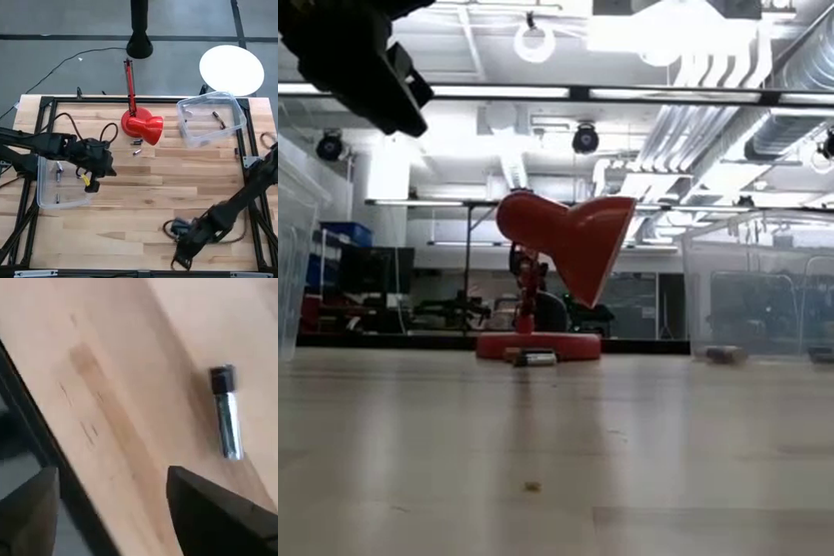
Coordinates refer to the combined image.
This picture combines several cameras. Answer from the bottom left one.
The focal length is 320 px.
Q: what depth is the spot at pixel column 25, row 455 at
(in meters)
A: 0.205 meters
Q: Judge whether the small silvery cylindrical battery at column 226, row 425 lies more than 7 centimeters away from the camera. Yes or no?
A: yes
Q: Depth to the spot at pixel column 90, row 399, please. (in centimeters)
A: 18.2 centimeters
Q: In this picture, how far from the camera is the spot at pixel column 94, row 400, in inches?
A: 7.2 inches
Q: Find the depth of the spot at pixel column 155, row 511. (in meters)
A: 0.186 meters
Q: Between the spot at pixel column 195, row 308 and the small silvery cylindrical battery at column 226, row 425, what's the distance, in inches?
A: 2.2 inches
